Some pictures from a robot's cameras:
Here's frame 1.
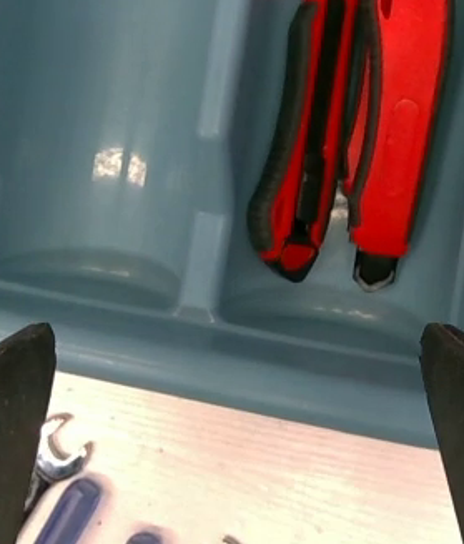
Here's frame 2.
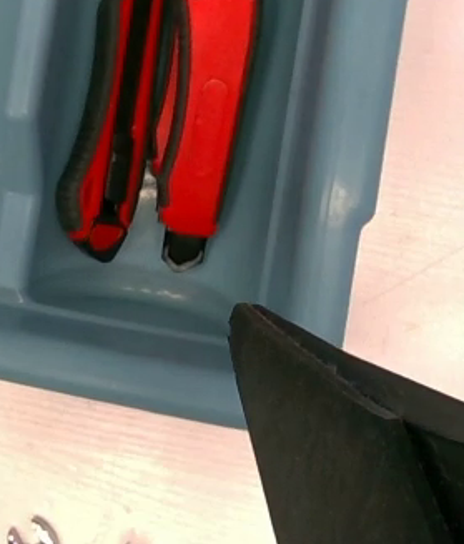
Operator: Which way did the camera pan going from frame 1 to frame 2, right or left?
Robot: right
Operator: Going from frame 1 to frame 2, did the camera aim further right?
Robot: yes
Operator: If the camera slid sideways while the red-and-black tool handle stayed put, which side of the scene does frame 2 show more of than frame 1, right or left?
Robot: right
